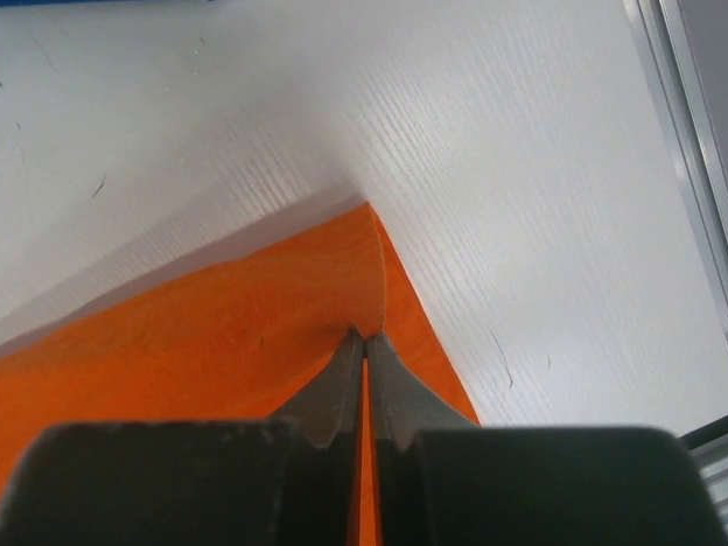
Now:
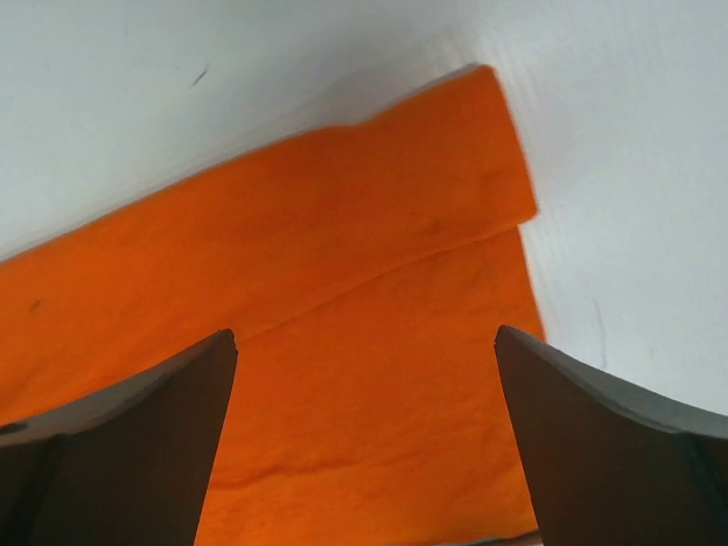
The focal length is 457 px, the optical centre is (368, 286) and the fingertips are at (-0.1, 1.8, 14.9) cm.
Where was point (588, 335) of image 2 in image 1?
[490, 359]
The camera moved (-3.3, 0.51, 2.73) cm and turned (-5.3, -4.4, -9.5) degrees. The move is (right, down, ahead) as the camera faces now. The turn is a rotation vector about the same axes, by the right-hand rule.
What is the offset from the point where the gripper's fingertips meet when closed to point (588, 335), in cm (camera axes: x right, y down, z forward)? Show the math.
Same point in image 1: (490, 359)
Lens distortion: small
Corrected for the turn = (490, 359) rotated by (5.3, 4.4, 9.5) degrees = (516, 340)
Shift in x = 516 - 588 = -72 px
Pixels from centre = 516 - 368 = 148 px
Depth = (focal length * move right - pixels from centre * move ahead) / shift = (457 * (-3.3) - 148 * 2.73) / (-72) = (-1508.1 - 404.04) / (-72) = -1912.14 / (-72) = 26.6 cm
Right of the camera: about 12.9 cm
Down from the camera: about 2.9 cm
Offset = (right, down, depth) - fingertips = (12.9, 2.9, 26.6) - (-0.1, 1.8, 14.9) = (13.0, 1.1, 11.7) cm
Between the fingers? no
